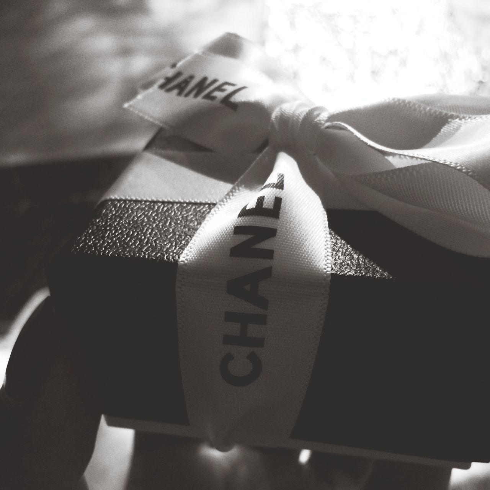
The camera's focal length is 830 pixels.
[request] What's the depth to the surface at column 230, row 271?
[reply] I'd say 131 millimetres.
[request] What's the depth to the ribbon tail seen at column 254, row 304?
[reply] I'd say 131 millimetres.
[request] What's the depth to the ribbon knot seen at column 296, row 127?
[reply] I'd say 153 millimetres.
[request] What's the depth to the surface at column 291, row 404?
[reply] I'd say 140 millimetres.
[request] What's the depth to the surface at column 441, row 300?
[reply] I'd say 129 millimetres.
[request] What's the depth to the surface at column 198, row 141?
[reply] I'd say 168 millimetres.
